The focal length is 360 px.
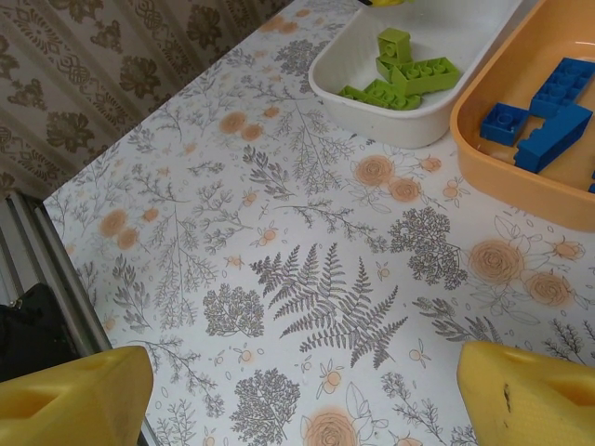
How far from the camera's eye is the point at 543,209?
0.937ft

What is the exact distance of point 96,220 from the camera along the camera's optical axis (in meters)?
0.471

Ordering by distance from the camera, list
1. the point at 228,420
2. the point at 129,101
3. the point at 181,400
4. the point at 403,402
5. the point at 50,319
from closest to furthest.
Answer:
1. the point at 403,402
2. the point at 228,420
3. the point at 181,400
4. the point at 50,319
5. the point at 129,101

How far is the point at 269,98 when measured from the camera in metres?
0.496

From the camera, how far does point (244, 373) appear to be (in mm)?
315

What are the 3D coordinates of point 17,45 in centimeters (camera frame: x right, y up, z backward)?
(-37.3, 23.3, -47.4)

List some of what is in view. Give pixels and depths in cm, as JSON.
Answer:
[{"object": "blue bricks", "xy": [548, 124], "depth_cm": 31.1}, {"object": "orange bowl", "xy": [522, 196], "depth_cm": 28.8}, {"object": "white bowl", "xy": [400, 120], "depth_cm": 33.6}, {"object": "bench", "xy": [307, 280], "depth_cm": 34.3}]

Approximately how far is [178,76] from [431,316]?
1.889 ft

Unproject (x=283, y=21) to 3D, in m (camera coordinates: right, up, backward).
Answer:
(-0.028, 0.326, -0.585)

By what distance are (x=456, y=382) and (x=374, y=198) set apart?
0.179 m

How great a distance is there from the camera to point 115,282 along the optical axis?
410 mm

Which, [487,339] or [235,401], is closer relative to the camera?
[487,339]

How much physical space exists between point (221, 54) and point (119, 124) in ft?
0.732

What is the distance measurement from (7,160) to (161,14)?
1.055 feet

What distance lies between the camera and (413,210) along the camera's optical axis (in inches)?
13.70

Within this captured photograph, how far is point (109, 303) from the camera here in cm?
39.7

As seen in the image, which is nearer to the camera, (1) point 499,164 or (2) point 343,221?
(1) point 499,164

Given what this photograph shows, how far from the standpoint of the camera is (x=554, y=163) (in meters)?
0.324
